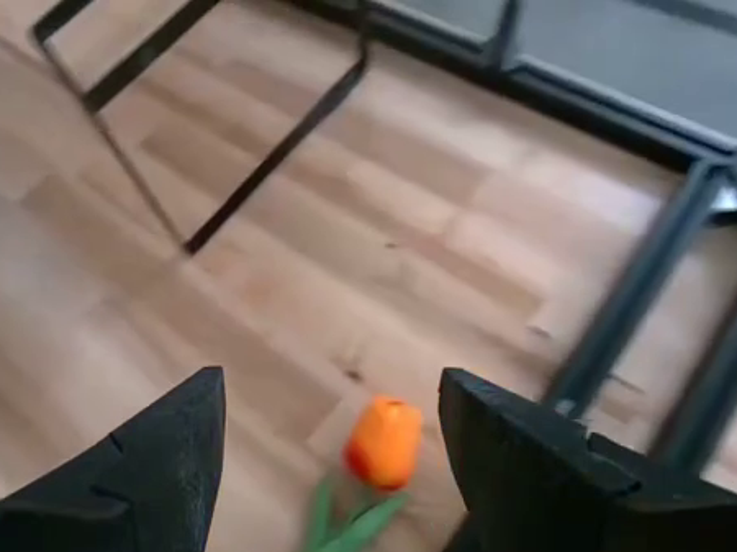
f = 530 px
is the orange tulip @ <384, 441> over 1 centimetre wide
yes

